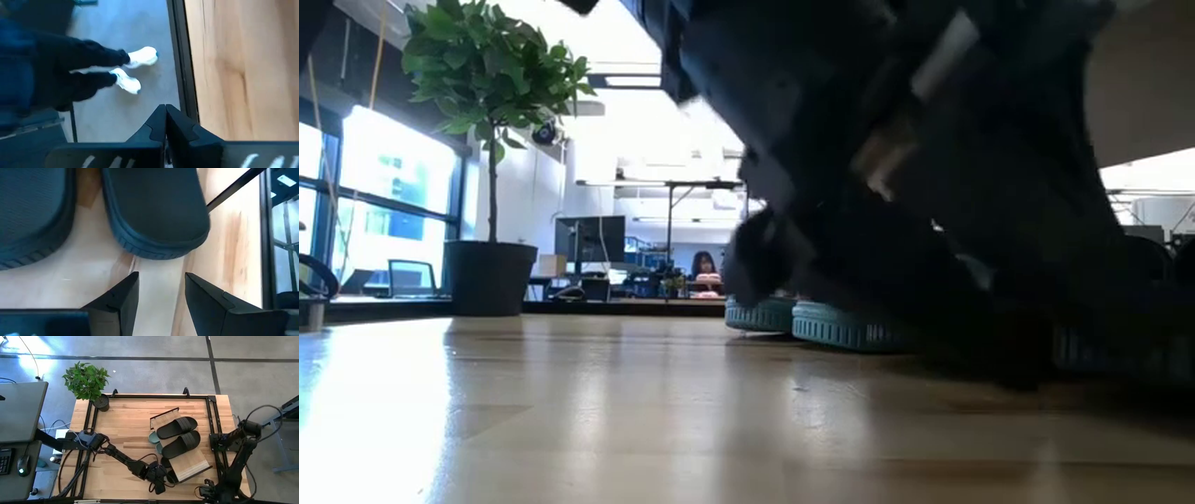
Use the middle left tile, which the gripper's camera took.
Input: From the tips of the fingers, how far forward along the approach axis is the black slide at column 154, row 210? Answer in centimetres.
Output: approximately 1.1 cm
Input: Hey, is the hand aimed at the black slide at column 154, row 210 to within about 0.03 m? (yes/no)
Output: no
